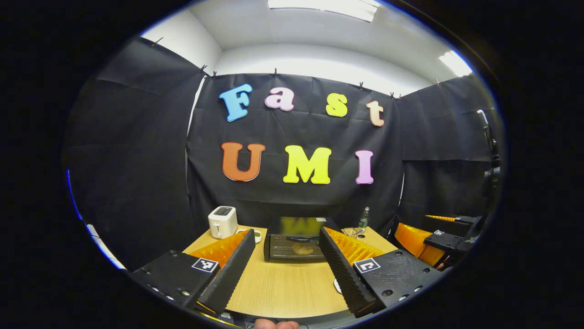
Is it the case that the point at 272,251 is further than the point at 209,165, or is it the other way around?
the point at 209,165

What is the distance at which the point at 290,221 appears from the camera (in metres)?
0.624

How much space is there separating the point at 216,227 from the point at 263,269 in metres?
0.329

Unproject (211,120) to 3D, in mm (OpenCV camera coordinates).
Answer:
(-582, -393, 887)

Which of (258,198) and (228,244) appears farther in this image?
(258,198)

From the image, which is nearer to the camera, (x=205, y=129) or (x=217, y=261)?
(x=217, y=261)

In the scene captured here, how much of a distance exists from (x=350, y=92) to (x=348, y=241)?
128.7 centimetres

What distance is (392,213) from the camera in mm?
928

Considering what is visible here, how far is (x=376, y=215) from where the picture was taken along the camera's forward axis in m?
0.952

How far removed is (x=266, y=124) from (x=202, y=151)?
19.33 inches

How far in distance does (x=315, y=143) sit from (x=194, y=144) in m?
0.847

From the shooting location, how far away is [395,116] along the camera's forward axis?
3.095 ft

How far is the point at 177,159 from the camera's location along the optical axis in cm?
71.9

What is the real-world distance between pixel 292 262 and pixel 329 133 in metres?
0.932

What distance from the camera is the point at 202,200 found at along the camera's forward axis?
34.14 inches

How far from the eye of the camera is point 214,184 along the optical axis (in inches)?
34.69

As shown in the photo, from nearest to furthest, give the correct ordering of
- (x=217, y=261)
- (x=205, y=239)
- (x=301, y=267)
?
1. (x=217, y=261)
2. (x=301, y=267)
3. (x=205, y=239)

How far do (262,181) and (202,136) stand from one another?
561 mm

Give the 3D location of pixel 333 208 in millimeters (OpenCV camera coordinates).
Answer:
(299, 326, 979)

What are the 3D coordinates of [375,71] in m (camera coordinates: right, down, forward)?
(0.861, -1.119, 0.982)

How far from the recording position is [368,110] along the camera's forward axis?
0.986 metres

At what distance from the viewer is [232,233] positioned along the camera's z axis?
2.227 feet

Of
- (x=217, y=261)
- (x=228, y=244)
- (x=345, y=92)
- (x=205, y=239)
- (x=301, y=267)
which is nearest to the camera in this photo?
(x=217, y=261)
